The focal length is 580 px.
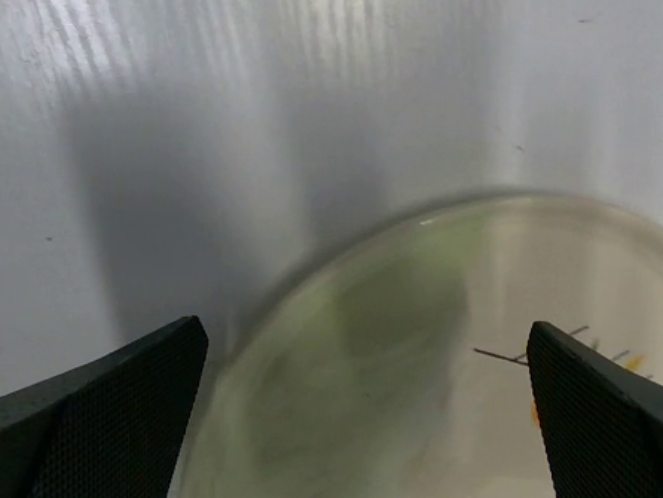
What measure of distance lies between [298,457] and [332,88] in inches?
4.58

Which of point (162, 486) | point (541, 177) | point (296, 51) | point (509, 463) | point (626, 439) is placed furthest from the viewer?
point (509, 463)

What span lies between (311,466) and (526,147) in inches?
4.86

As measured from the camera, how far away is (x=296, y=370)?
178mm

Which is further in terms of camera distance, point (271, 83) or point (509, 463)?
point (509, 463)

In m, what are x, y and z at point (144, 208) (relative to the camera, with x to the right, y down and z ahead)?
(-0.049, -0.011, 0.159)

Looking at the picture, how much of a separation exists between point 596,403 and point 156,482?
0.09 m

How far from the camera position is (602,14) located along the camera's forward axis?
160 mm

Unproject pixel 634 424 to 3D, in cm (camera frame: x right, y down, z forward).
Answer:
(4.5, 2.6, 8.2)

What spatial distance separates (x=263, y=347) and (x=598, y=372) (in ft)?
0.33

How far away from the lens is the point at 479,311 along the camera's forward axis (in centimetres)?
18.2

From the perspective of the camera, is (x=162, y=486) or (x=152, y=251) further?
(x=152, y=251)

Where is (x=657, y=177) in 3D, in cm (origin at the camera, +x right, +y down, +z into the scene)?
(10.6, -2.3, 18.0)

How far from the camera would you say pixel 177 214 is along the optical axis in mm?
161

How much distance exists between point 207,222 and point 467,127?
7.8 cm

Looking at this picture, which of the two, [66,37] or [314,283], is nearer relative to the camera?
[66,37]

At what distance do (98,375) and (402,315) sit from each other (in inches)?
3.75

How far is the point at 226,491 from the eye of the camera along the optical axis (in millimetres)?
192

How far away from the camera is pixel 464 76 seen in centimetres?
16.0

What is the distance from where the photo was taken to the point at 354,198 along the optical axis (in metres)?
0.17

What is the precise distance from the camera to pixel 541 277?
0.595ft

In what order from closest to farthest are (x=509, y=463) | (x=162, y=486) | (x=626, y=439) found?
(x=626, y=439) < (x=162, y=486) < (x=509, y=463)

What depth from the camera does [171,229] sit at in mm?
162
